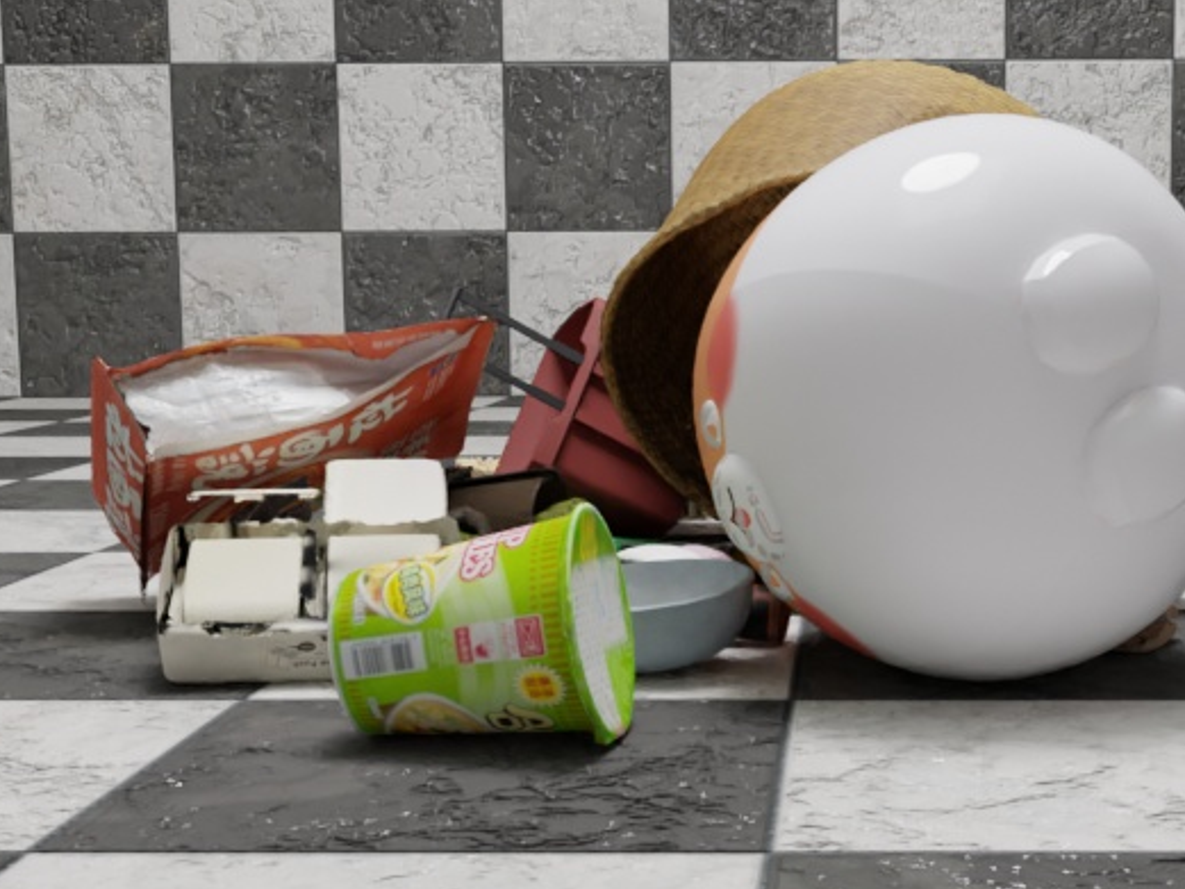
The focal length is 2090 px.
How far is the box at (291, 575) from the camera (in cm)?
105.6
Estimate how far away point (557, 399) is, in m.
1.345
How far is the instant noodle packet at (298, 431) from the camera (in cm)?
120.7
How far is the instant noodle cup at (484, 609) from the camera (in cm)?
86.8
